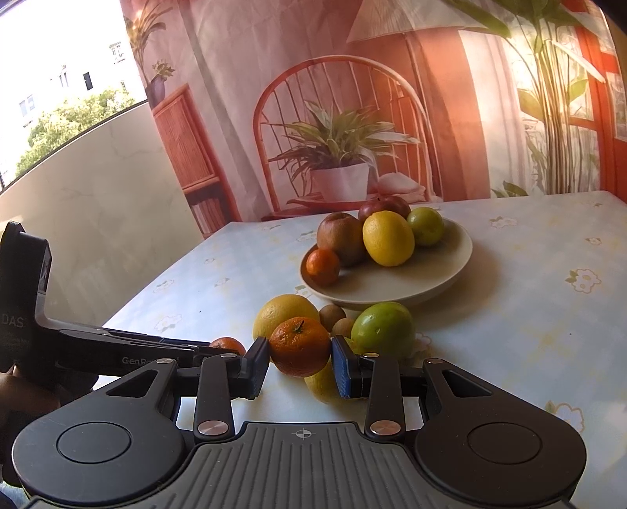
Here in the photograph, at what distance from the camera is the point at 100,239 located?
0.909 metres

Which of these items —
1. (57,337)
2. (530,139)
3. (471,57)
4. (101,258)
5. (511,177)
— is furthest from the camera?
(101,258)

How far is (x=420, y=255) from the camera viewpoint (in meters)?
0.315

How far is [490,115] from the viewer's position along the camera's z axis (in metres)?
0.414

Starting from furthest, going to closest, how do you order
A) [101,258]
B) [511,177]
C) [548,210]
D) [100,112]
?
[100,112] > [101,258] > [511,177] > [548,210]

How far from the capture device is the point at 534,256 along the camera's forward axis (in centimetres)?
24.5

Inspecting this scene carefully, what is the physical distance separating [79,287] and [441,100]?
4.196 ft

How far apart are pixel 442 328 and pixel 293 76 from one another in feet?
1.879

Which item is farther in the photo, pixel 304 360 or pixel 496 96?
pixel 496 96

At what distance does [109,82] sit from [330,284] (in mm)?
6073

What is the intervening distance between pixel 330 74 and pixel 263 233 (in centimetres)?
35.9

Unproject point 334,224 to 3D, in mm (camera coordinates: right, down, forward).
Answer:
(38, -56, 330)

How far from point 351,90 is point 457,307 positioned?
1.565ft

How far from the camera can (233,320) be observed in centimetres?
33.1

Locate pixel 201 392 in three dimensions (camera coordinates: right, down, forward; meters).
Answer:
(-0.027, 0.032, 0.072)

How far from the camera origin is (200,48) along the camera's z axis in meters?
0.546

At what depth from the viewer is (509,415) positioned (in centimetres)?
5.1

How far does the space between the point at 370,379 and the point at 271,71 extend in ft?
2.158

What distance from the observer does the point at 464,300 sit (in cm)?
23.8

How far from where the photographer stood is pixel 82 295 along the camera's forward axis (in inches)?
35.96

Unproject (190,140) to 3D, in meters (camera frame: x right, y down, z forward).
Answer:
(-0.309, -0.373, 0.722)

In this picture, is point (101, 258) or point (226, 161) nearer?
point (226, 161)

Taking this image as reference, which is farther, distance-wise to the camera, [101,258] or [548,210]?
[101,258]
